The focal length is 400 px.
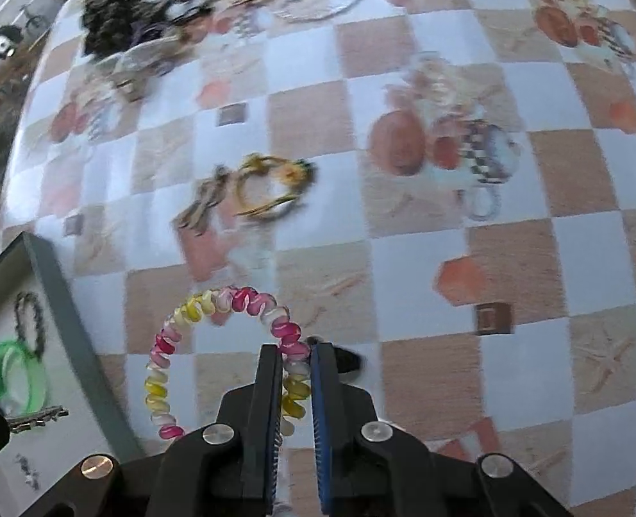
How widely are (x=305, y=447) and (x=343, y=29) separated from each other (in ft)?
1.087

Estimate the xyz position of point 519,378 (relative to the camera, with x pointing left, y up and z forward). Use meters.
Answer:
(-0.129, -0.075, 0.219)

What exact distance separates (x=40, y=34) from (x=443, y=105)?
8.443 feet

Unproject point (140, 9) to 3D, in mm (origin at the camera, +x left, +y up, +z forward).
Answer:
(189, 274, 338)

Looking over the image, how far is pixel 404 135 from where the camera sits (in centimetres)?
27.0

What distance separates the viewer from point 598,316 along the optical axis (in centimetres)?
21.5

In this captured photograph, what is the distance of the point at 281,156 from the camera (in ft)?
0.937

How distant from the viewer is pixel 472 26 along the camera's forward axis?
0.279m

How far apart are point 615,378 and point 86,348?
396mm

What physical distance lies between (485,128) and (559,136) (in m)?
0.061

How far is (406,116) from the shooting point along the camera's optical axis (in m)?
0.273

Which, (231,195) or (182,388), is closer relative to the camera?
(182,388)

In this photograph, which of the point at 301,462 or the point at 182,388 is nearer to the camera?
the point at 301,462

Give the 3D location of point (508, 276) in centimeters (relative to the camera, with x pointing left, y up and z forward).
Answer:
(-12.3, -1.2, 23.4)

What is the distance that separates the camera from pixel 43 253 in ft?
0.952

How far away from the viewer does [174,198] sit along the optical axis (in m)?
0.298

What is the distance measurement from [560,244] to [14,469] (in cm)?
52.0

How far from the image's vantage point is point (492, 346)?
22.7 centimetres

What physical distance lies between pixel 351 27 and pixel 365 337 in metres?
0.258

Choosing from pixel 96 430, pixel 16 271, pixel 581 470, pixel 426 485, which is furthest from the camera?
pixel 16 271

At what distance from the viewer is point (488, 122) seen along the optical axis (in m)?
0.259

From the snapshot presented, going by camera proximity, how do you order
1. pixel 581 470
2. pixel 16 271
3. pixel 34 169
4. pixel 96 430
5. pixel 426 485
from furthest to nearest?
pixel 34 169 > pixel 16 271 > pixel 96 430 > pixel 581 470 > pixel 426 485

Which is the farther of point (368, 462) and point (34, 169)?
point (34, 169)
